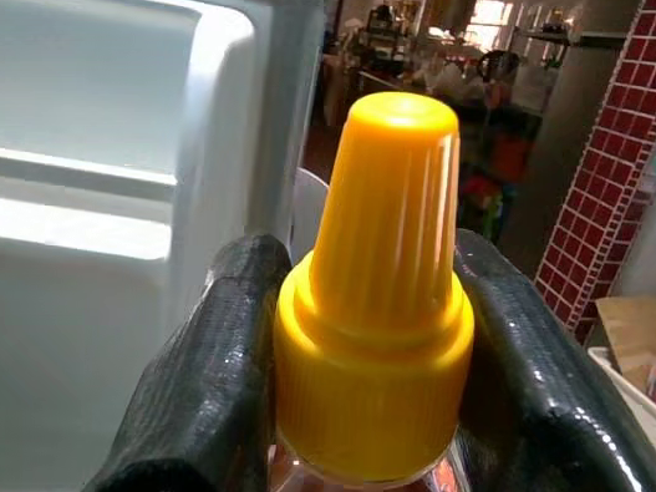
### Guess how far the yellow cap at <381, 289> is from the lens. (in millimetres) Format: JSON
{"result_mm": 64}

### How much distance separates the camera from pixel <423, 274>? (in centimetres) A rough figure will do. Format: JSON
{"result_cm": 6}

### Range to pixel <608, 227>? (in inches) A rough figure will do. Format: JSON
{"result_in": 42}

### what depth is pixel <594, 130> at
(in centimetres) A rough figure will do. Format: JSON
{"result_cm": 114}

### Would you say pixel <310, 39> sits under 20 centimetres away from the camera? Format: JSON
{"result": false}

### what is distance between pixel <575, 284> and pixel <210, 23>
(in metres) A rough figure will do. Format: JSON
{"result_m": 1.07}

